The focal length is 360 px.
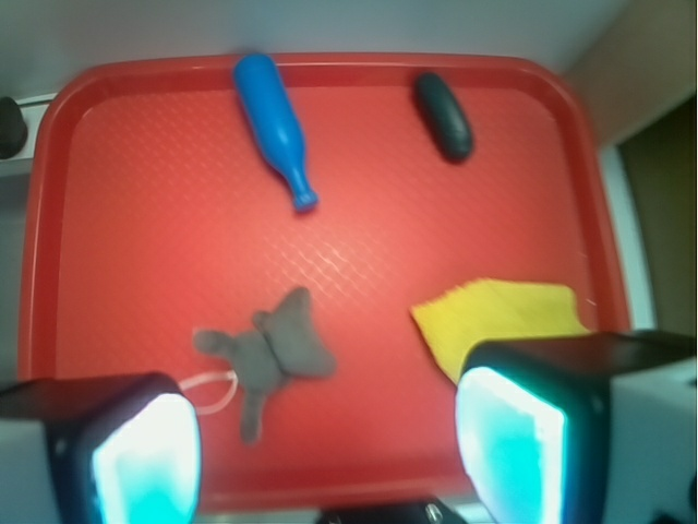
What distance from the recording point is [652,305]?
0.262 m

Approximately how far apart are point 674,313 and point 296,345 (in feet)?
0.922

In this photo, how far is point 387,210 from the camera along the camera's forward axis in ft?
0.838

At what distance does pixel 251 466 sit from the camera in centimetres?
22.0

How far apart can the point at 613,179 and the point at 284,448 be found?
32.4 cm

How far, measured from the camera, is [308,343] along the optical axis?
0.714ft

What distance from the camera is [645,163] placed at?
260mm

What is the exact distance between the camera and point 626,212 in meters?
0.273

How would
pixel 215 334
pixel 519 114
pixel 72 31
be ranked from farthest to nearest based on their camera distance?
pixel 519 114
pixel 72 31
pixel 215 334

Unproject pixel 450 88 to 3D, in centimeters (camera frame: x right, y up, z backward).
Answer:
(8.8, 13.1, -25.8)

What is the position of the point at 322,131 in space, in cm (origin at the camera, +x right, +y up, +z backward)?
(-0.7, 10.0, -26.3)

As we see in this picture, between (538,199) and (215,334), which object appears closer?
(215,334)

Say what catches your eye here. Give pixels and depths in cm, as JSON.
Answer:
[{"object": "blue bottle", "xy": [274, 122], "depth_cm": 23.2}]

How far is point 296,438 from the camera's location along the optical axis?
22.5 cm

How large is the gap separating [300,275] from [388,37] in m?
0.186

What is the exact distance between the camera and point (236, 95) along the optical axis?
0.868ft

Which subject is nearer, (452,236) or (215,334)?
(215,334)

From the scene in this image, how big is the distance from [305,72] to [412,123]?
89 millimetres
